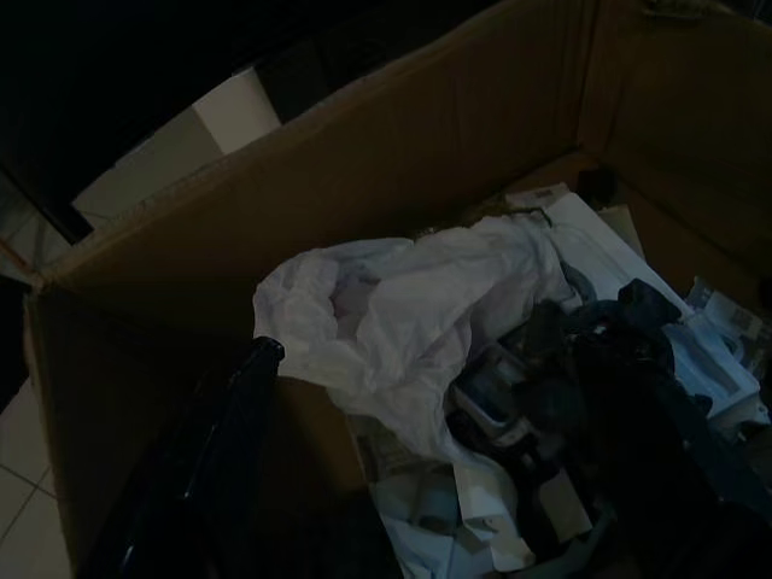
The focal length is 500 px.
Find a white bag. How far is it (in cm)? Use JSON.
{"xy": [399, 313], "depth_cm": 30.2}
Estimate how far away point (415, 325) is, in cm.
29.5
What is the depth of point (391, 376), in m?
0.284
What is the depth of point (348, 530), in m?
0.327
